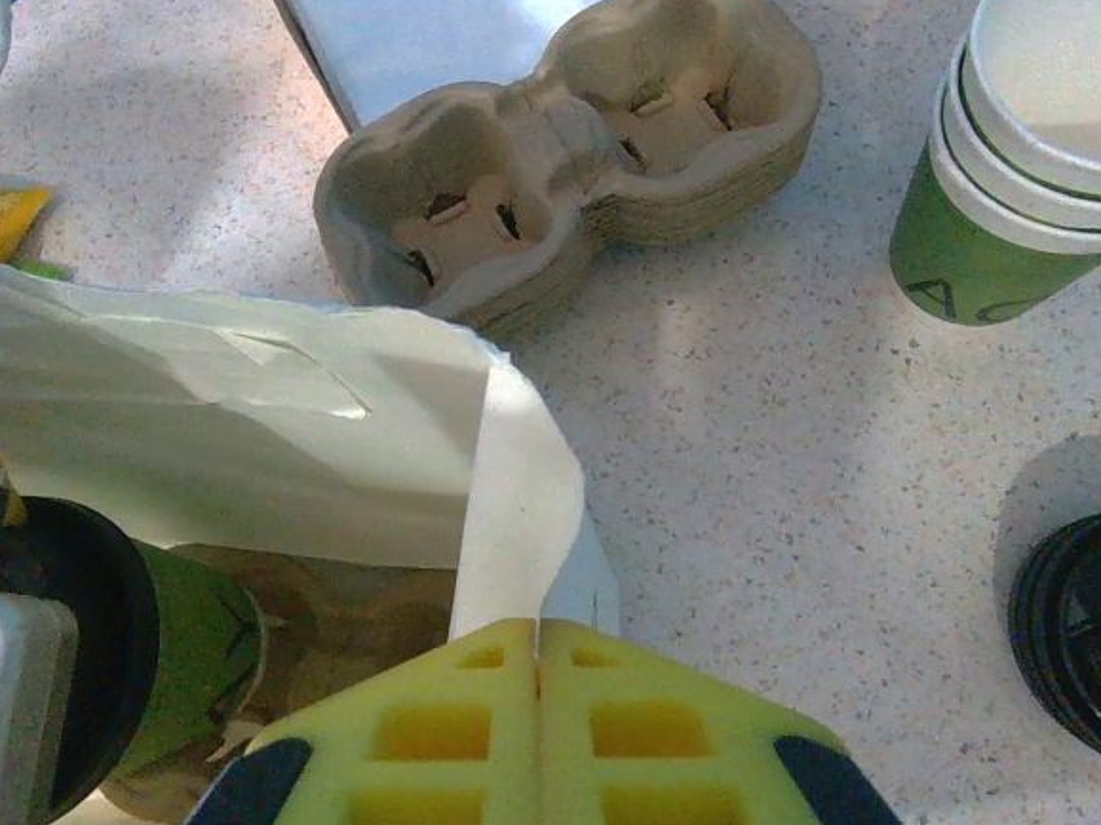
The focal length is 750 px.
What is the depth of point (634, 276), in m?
0.368
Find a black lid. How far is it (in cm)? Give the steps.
Location: (1071, 594)
Opposite edges: (1070, 525), (1070, 729)
Span in the image = 729 - 525 = 204 px
Real span ≈ 7.0 cm
Depth = focal length · real span / span in the image = 750 · 7.0 / 204 = 25.7 cm
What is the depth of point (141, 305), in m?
0.146
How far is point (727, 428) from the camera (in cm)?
33.6
